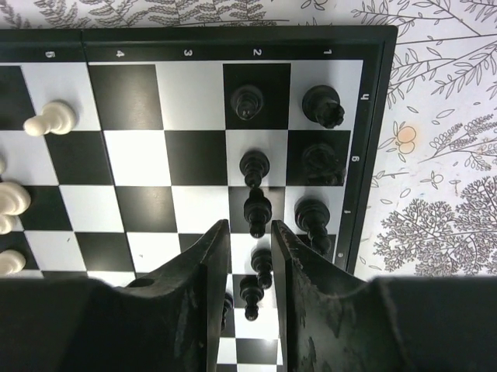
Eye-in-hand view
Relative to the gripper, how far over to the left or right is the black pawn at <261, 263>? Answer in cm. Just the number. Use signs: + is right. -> 0.8
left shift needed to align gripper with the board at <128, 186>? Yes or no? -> yes
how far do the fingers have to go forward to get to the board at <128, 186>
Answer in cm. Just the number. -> 2.9
